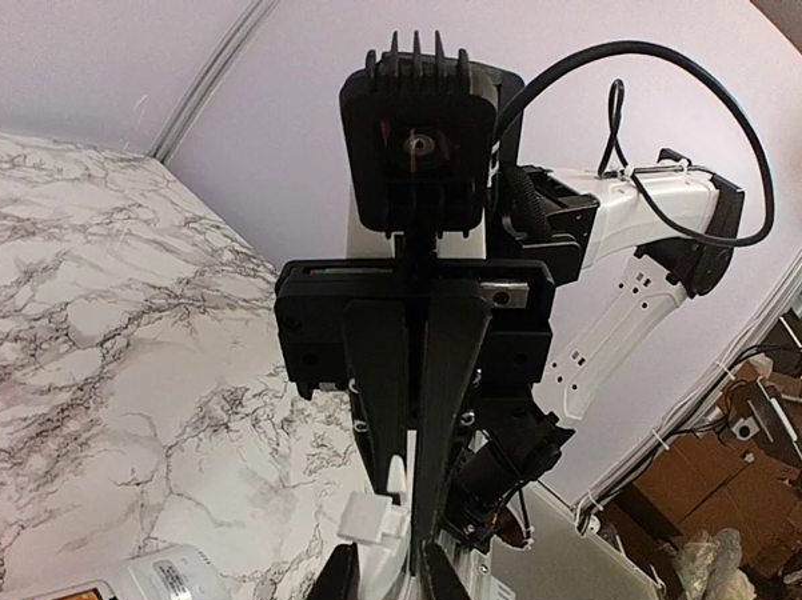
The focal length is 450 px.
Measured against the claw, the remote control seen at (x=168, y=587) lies left.
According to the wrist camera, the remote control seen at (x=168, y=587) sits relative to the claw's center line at 10.6 centimeters down.
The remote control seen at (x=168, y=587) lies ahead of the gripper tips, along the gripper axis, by 5.1 centimeters.
